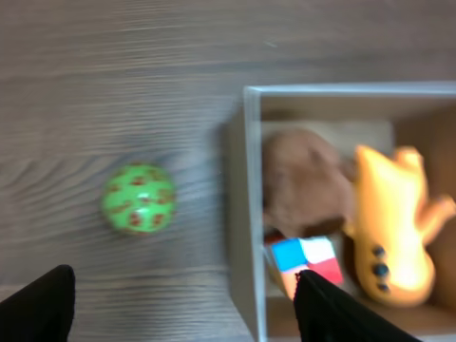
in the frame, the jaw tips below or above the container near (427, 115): below
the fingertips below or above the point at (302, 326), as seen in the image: above
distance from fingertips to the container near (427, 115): 308 millimeters
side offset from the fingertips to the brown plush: right: 85 millimeters
